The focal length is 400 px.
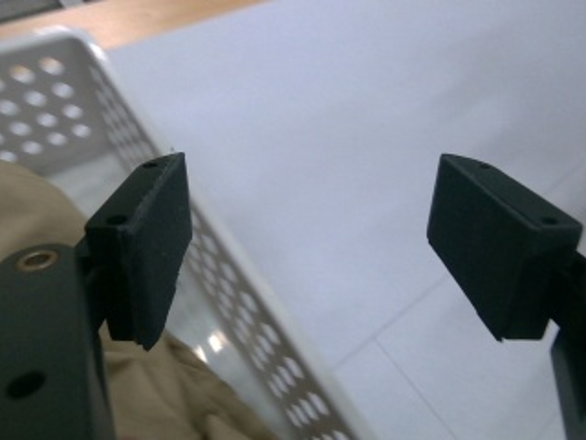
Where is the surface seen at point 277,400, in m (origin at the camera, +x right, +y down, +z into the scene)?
(-0.008, 0.088, 0.193)

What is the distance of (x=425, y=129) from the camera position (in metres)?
0.325

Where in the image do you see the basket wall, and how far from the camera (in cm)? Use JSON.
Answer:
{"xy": [255, 310], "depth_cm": 15.6}

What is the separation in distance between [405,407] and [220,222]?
14.2cm

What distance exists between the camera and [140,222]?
78 mm

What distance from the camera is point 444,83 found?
1.179ft

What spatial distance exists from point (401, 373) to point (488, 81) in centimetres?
28.8

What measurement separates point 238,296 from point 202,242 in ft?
0.101

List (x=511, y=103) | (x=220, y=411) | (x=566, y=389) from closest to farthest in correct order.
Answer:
(x=566, y=389)
(x=220, y=411)
(x=511, y=103)

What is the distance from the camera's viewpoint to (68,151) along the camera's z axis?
250mm

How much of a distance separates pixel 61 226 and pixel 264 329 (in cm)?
9.6

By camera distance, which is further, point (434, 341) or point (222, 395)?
point (434, 341)

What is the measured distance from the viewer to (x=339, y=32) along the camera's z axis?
0.376m

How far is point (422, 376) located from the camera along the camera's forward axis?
0.221 m

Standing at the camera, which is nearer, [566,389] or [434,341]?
[566,389]

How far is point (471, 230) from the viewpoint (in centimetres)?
9.5

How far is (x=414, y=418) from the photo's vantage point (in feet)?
0.683

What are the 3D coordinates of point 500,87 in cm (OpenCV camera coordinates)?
(19.3, -12.3, 37.0)
